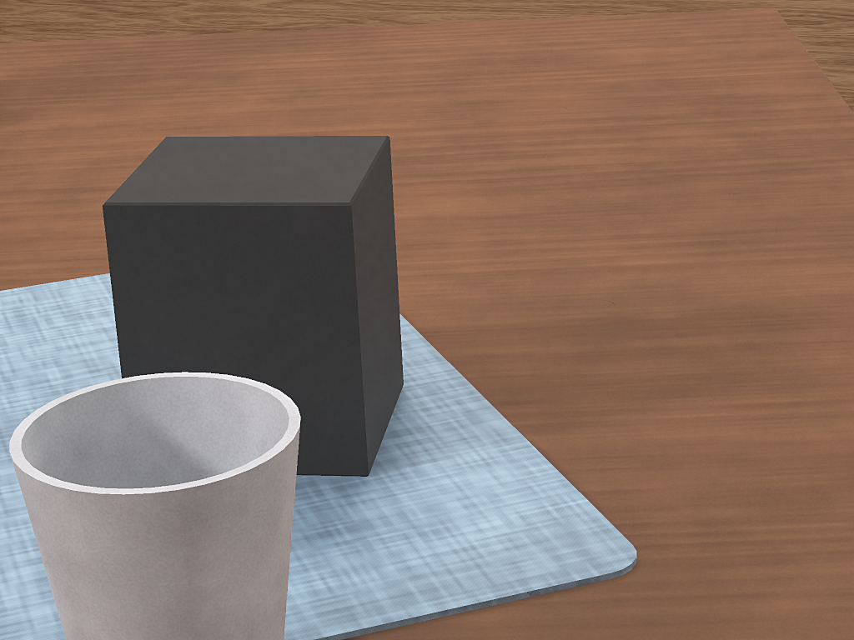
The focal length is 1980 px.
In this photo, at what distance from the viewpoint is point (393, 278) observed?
705mm

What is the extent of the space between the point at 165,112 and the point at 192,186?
1.559 ft

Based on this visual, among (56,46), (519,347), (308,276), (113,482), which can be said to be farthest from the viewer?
(56,46)

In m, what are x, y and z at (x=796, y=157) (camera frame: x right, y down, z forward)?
(0.183, -0.080, 0.978)

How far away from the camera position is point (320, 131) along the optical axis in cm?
106.2

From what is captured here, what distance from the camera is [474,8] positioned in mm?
3448

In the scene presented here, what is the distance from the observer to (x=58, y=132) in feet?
3.56

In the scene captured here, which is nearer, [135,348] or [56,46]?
[135,348]

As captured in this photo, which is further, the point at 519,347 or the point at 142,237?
the point at 519,347

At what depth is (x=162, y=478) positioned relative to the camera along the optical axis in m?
0.55

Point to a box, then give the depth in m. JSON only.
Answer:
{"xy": [268, 278], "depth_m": 0.639}

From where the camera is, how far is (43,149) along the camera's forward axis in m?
1.05

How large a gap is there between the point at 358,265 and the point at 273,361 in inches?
1.72

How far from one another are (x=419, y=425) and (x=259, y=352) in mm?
76

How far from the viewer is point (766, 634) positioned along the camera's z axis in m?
0.56

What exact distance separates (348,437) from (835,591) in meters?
0.17

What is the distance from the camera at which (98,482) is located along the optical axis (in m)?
0.54

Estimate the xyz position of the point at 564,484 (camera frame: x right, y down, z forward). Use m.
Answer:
(0.045, 0.054, 0.649)
